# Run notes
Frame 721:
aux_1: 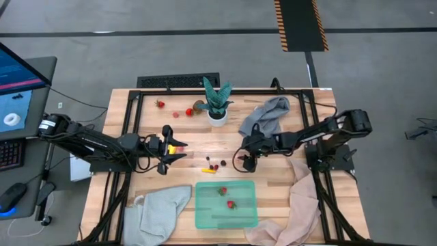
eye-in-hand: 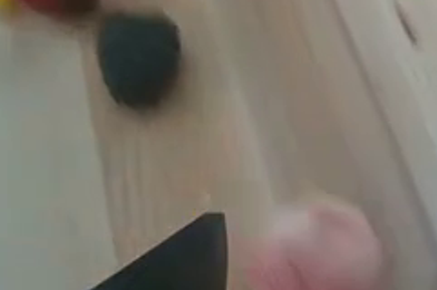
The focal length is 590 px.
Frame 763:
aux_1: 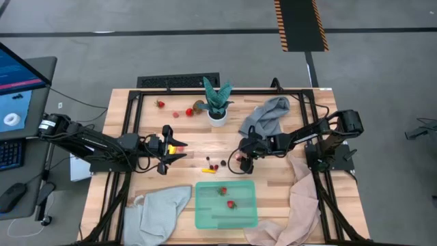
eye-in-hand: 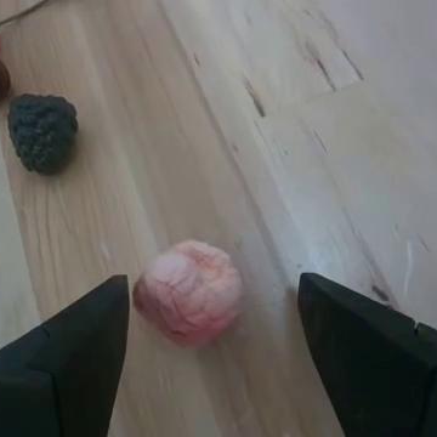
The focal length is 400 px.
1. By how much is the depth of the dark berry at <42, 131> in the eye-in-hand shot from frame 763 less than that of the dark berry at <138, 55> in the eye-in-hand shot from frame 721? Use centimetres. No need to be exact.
3 cm
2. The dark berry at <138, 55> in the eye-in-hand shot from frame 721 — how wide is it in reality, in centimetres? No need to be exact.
2 cm
